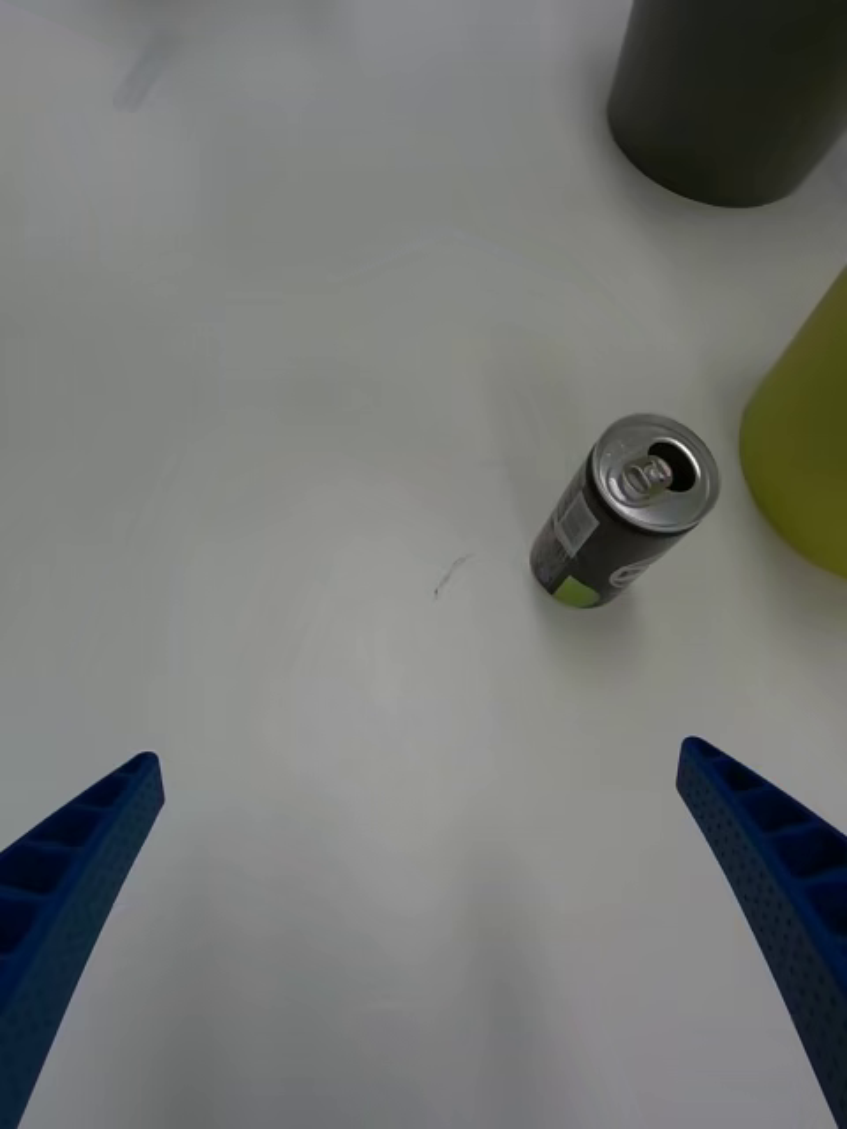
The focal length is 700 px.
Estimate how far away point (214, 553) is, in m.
0.335
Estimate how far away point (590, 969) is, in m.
0.296
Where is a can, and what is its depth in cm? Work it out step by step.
Location: (636, 491)
Edges: (575, 476), (666, 549)
Size in the image = sqrt((666 - 575)**2 + (549 - 476)**2) = 117 px
True size ~ 4.7 cm
Depth = focal length * true size / size in the image = 700 * 4.7 / 117 = 28.1 cm
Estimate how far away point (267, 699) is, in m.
0.314
